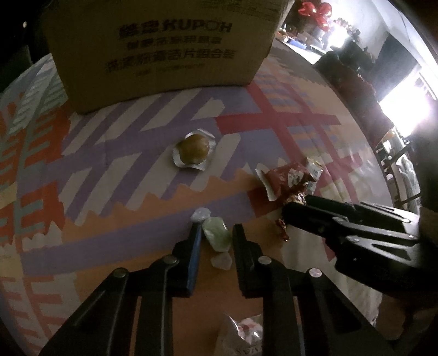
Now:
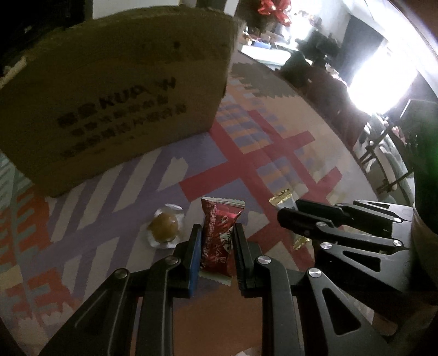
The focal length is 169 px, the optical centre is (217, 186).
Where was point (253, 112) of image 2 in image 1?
[287, 84]
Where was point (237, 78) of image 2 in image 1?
[274, 57]
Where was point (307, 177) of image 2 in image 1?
[332, 149]
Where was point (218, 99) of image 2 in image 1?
[261, 57]
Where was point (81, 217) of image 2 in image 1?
[105, 132]
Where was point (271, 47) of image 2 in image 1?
[306, 48]
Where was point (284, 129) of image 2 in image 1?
[314, 106]
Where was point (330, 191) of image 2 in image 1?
[352, 171]
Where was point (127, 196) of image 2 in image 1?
[160, 118]
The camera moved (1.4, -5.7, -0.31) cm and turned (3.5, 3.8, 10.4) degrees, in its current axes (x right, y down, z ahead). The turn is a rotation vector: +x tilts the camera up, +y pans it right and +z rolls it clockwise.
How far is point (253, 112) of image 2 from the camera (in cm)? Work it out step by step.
Match in image 1: (287, 84)
Lens distortion: too large to triangulate
Estimated depth ≈ 26.2 cm
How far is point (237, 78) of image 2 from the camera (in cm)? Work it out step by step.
Match in image 1: (274, 57)
Lens distortion: too large to triangulate
Estimated depth ≈ 31.5 cm
